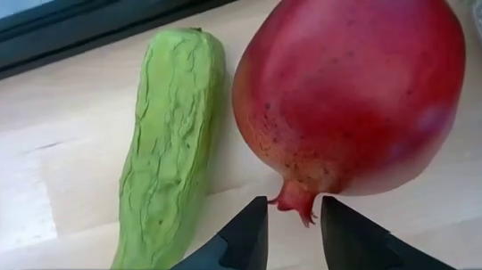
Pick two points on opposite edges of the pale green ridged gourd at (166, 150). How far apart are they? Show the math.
Actual size ≈ 3.5 cm
Edges: (131, 144), (210, 159)
Size in the image = √((210 − 131)² + (159 − 144)²) = 80 px
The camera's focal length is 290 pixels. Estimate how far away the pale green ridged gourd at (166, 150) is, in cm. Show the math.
Distance from the camera = focal length × actual size / size in the image = 290 × 3.5 / 80 = 12.7 cm
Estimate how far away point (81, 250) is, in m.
0.16
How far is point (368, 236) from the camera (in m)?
0.07
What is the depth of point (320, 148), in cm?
8.3
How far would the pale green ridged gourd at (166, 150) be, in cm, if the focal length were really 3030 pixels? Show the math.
Distance from the camera = focal length × actual size / size in the image = 3030 × 3.5 / 80 = 132.6 cm
